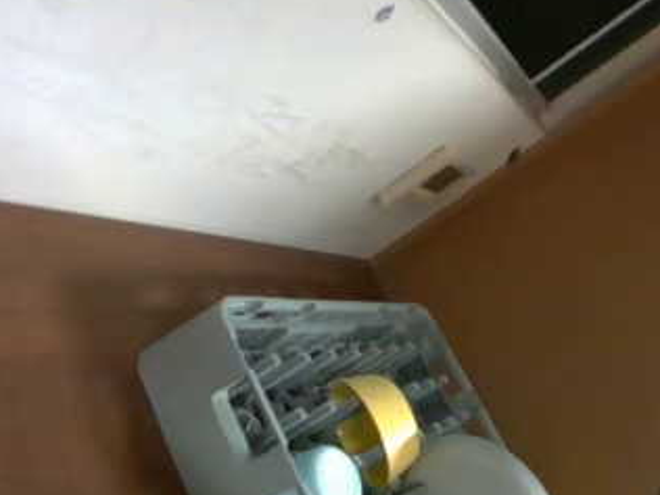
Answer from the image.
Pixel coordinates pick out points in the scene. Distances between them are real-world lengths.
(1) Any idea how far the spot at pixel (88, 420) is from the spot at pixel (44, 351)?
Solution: 6.4cm
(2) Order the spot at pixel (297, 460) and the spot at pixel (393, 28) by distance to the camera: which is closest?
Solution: The spot at pixel (297, 460)
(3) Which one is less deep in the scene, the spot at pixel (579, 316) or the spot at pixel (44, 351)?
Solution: The spot at pixel (44, 351)
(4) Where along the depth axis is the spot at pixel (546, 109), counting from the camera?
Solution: 106.5cm
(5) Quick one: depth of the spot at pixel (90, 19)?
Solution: 46.0cm
